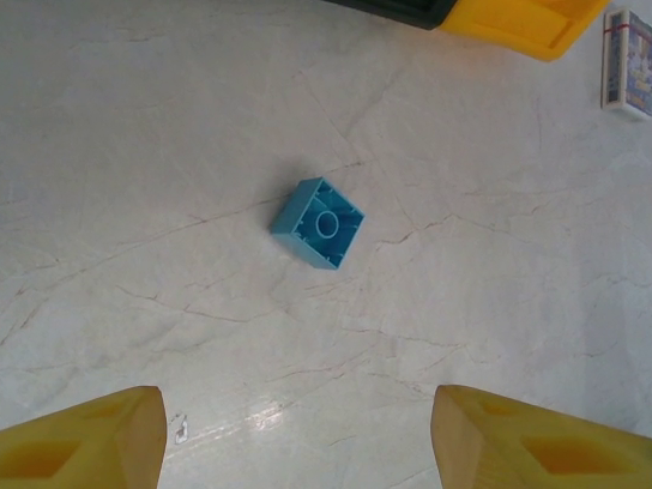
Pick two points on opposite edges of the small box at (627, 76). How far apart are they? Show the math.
Actual size ≈ 8.7 cm
Opposite edges: (626, 111), (631, 13)
Size in pixels = sqrt((631 - 626)^2 + (111 - 13)^2) = 98 px
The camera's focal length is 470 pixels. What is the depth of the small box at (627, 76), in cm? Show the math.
Distance = focal length * actual size / size in pixels = 470 * 8.7 / 98 = 41.7 cm
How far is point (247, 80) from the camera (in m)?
0.222
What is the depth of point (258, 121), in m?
0.225
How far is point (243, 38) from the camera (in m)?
0.221
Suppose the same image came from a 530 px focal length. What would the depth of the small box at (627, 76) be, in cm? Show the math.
Distance = focal length * actual size / size in pixels = 530 * 8.7 / 98 = 47.1 cm
